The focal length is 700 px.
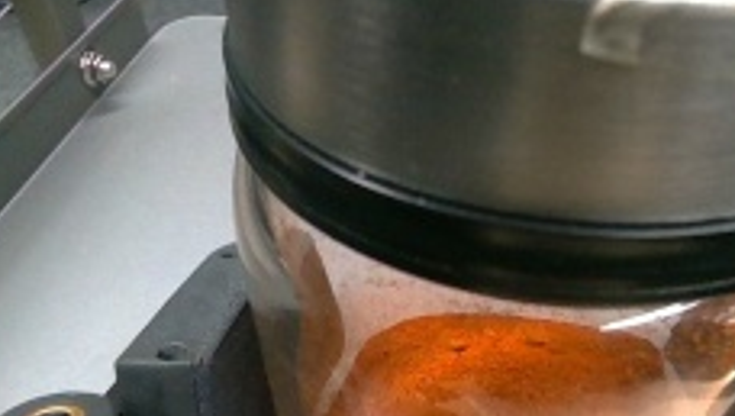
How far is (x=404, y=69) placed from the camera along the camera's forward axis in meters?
0.047

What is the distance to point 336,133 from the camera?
0.173ft

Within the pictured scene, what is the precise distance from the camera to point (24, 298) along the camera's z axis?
16.9cm

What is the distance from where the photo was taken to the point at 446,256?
0.053 metres

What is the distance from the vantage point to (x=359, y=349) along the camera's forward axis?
6.3cm

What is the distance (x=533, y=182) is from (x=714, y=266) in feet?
0.054

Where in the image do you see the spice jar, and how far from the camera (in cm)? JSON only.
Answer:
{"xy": [527, 349], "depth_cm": 5.6}

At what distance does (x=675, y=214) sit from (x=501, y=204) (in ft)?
0.041

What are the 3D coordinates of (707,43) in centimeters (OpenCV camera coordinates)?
(2.1, -1.0, 4.2)

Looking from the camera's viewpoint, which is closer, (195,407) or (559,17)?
(559,17)

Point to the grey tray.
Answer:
[75, 237]

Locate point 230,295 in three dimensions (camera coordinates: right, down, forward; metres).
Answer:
(-0.016, 0.010, 0.084)

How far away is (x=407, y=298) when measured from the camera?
5.7 cm

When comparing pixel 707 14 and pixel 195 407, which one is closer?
pixel 707 14

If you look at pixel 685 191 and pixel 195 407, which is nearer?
pixel 685 191

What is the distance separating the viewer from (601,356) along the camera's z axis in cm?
5.6

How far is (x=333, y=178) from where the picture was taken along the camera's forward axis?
5.5 cm

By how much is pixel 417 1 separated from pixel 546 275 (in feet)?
0.072
